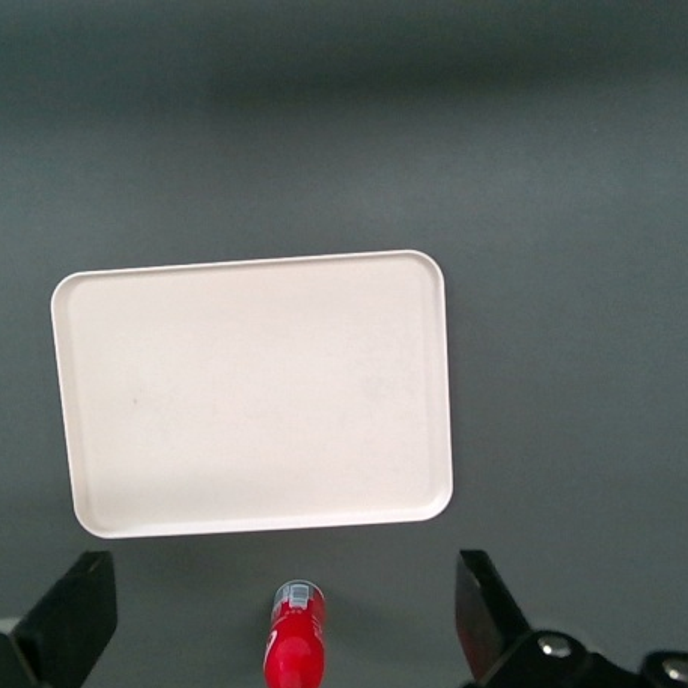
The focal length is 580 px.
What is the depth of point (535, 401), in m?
0.58
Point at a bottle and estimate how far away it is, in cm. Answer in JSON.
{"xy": [294, 666], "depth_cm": 47.7}
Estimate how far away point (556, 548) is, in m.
0.59
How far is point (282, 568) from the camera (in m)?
0.60
